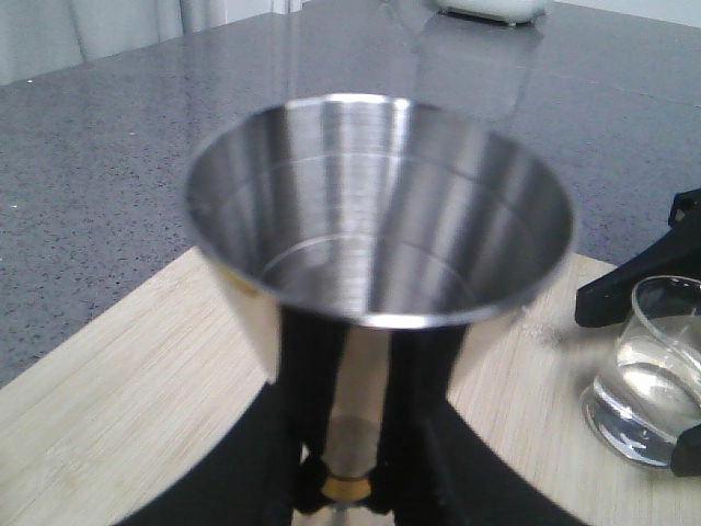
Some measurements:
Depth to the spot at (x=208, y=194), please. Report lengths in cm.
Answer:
7.7 cm
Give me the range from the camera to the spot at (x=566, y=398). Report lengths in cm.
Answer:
23.9 cm
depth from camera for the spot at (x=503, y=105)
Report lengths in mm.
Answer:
602 mm
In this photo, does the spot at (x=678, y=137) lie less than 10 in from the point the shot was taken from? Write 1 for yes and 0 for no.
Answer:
0
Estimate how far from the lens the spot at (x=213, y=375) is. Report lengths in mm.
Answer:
231 mm
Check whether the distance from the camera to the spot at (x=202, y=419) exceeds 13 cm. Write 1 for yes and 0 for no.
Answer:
1
